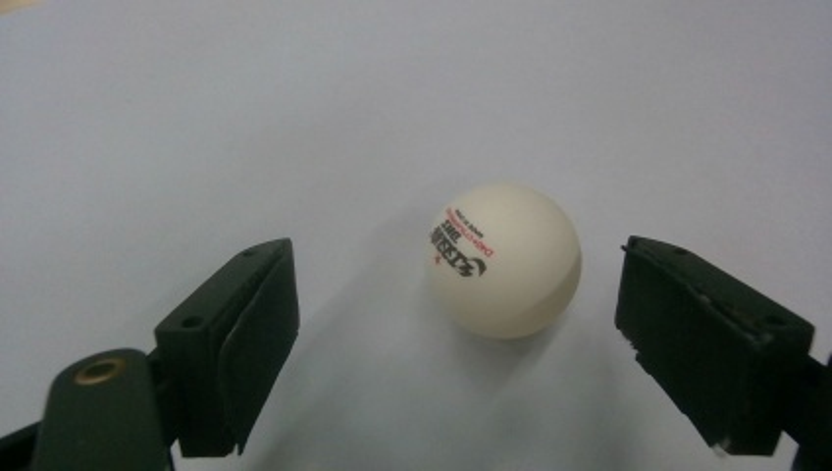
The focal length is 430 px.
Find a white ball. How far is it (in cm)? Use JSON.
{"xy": [503, 260], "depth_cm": 9.4}
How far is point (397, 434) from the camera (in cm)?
10.7
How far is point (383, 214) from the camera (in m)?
0.14
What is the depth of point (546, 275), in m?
0.10
